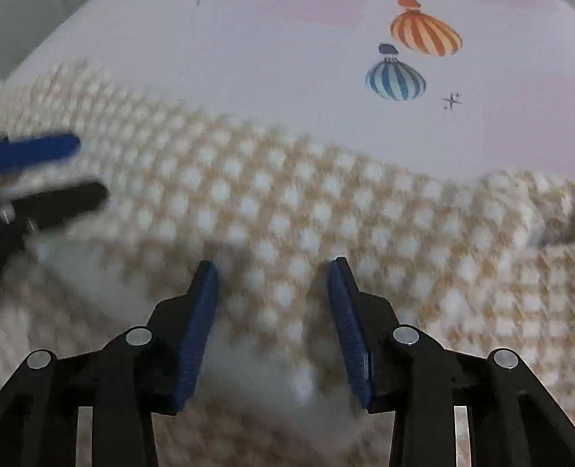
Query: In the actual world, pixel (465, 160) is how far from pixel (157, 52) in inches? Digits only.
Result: 8.6
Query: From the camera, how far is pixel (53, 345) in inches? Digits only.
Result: 4.7
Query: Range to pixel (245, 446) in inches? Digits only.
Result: 4.2
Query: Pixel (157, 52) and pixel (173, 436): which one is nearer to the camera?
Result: pixel (173, 436)
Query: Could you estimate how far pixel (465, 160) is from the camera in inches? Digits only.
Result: 6.2
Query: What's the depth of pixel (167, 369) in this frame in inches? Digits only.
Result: 2.9
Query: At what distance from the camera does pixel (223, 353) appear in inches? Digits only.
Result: 4.8
